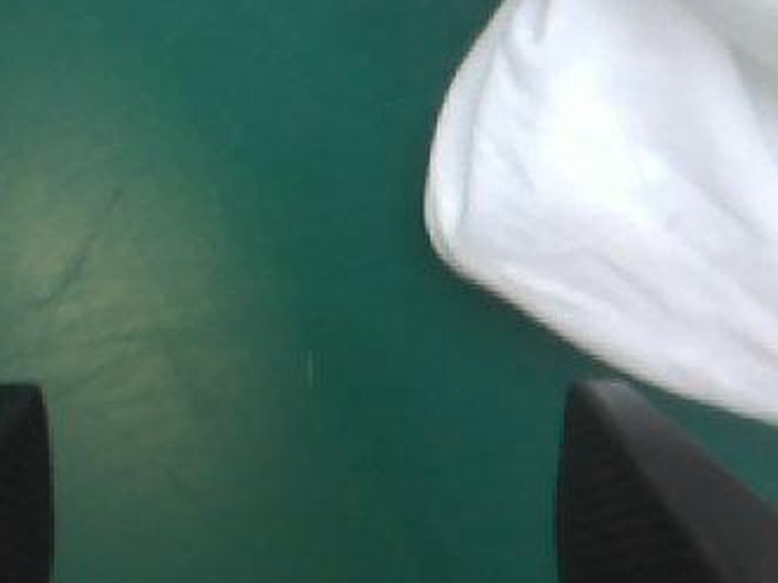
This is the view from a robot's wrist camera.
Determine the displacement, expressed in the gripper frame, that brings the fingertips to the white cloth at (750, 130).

Right by 2.5 inches, up by 0.6 inches and forward by 2.3 inches.

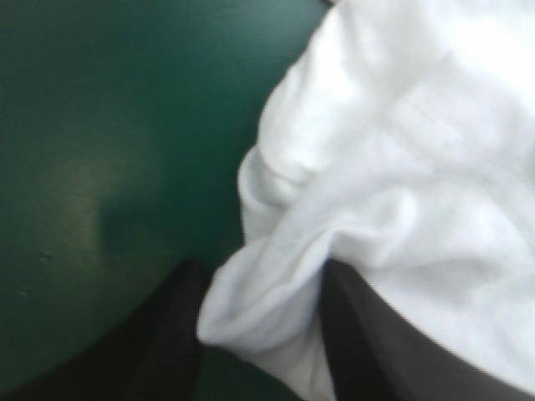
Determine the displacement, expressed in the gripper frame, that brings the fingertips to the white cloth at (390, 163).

Right by 1.3 inches, up by 1.5 inches and forward by 0.2 inches.

